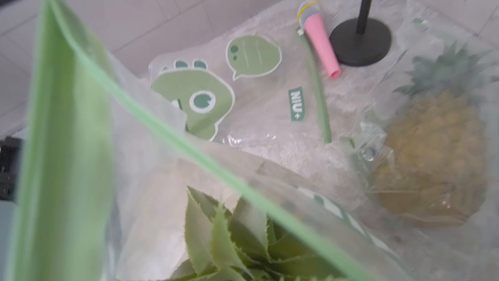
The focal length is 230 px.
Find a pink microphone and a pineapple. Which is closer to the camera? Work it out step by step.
Pink microphone: pixel (309, 17), depth ≈ 47.3 cm
Pineapple: pixel (429, 173), depth ≈ 23.5 cm
Compare the depths: 23.5 < 47.3
Closer to the camera: pineapple
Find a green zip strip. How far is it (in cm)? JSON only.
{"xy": [323, 114], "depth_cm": 41.9}
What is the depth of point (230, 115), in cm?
43.9
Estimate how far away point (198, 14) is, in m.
0.612
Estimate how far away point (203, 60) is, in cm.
43.2
